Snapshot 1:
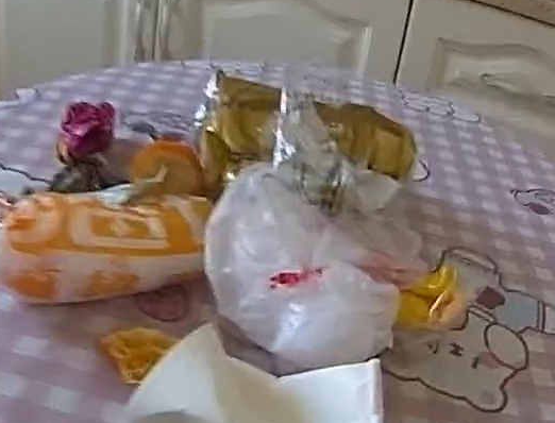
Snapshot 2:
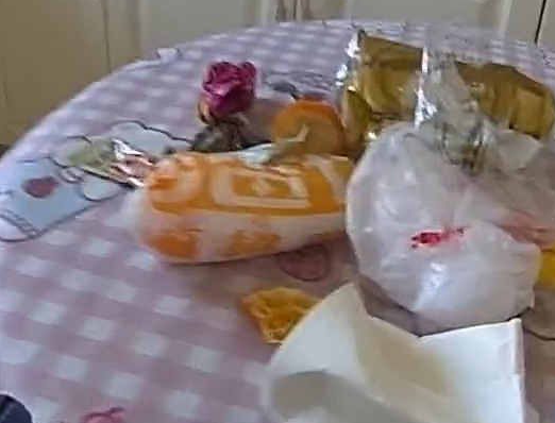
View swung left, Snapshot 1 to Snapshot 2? Yes
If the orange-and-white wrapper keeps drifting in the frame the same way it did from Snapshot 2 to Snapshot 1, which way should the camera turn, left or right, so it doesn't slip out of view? Left
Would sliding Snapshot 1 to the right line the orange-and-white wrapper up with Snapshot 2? Yes
